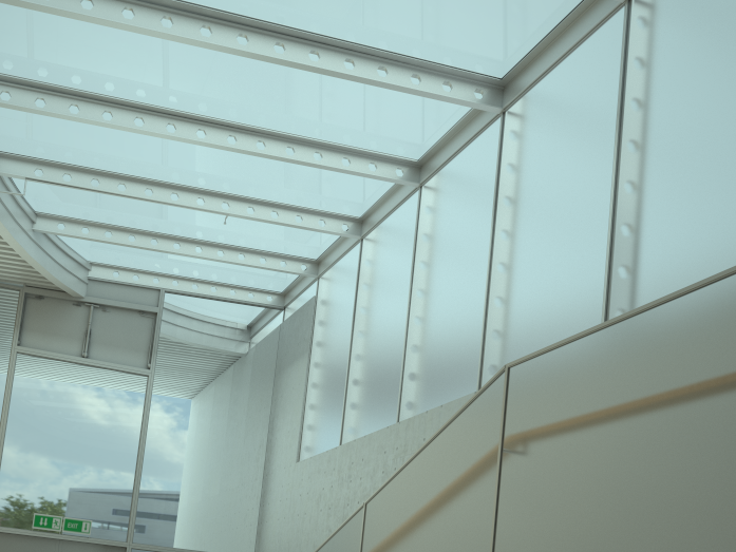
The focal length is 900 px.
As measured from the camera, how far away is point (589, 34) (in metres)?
7.43

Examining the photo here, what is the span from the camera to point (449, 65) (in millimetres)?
8326

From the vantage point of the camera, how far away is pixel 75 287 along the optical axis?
13.2m

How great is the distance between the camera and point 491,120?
28.6 feet

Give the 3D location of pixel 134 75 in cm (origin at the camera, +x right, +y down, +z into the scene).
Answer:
(-209, -173, 860)

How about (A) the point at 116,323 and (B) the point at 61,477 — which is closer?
(B) the point at 61,477

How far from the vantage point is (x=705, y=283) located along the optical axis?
2.94 metres

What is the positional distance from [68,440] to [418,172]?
648cm

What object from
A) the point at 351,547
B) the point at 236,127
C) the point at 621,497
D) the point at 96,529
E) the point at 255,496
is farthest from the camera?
the point at 255,496

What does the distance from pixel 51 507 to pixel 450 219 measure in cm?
726

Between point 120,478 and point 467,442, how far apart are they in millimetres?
9816

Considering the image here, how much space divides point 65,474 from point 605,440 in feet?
35.9

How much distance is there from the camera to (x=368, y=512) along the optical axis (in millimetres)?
5104

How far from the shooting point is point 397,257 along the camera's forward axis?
10.3 metres

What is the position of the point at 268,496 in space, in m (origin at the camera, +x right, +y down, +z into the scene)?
(-1.48, 3.24, 13.09)

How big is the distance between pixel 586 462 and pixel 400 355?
626 cm

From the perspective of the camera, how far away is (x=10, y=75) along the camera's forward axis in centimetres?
865

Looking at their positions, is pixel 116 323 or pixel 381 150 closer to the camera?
pixel 381 150

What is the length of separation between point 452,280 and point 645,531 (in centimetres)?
592

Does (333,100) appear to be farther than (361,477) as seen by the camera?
No

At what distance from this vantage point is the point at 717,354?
9.18ft

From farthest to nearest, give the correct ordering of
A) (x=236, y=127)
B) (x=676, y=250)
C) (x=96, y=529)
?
1. (x=96, y=529)
2. (x=236, y=127)
3. (x=676, y=250)

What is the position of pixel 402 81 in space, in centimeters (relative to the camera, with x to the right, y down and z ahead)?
(28, -156, 825)
